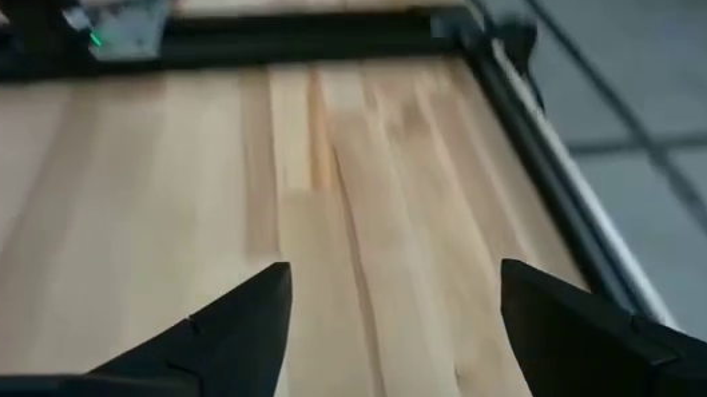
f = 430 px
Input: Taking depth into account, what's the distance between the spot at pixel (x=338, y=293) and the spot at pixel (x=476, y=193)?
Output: Around 12.5cm
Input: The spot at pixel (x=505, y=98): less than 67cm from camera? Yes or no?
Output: Yes
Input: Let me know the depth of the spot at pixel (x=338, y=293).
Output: Around 25.8cm
